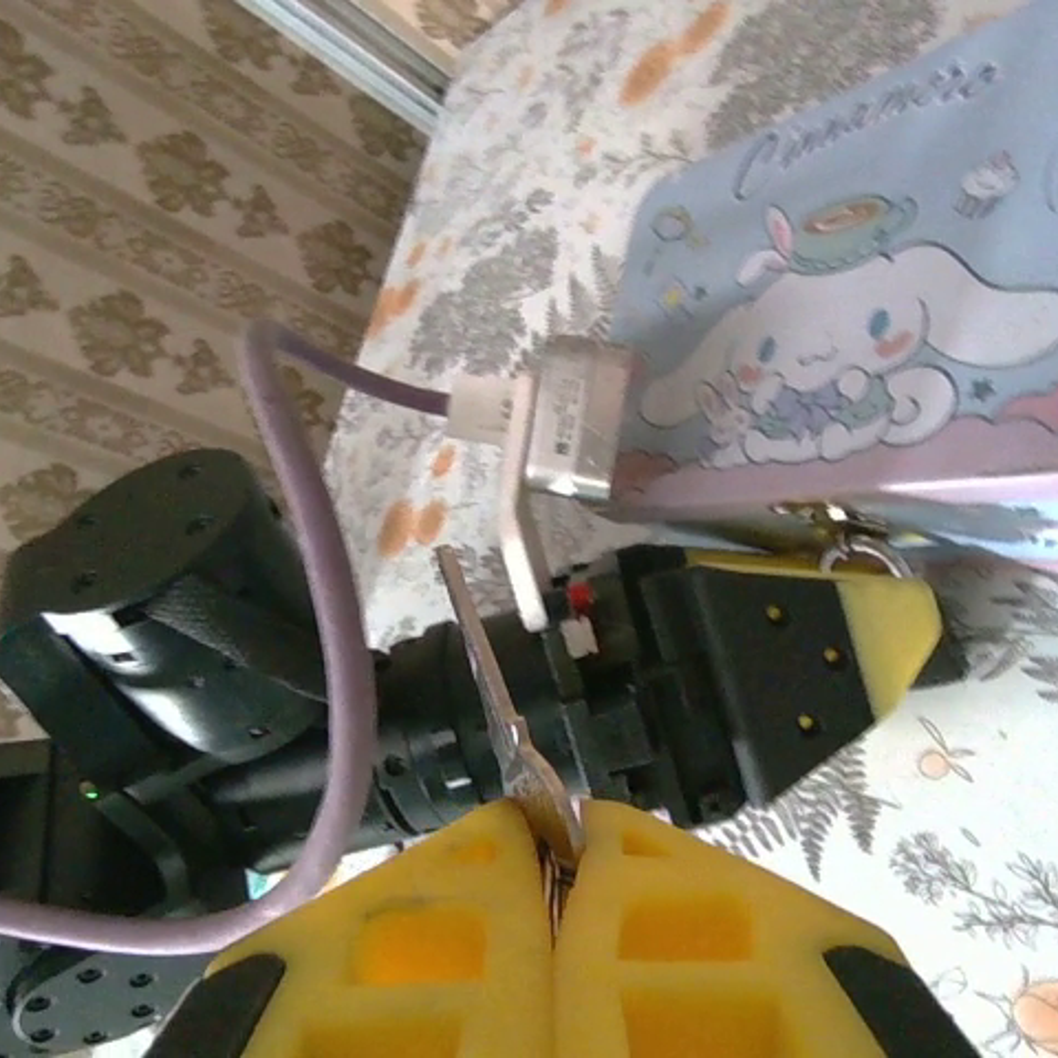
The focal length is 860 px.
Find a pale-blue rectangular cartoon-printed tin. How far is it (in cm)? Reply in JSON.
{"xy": [940, 307], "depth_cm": 20.7}
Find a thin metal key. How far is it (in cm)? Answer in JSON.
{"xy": [532, 783], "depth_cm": 8.6}
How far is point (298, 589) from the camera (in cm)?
20.5
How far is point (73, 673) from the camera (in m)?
0.187
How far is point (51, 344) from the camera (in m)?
0.626
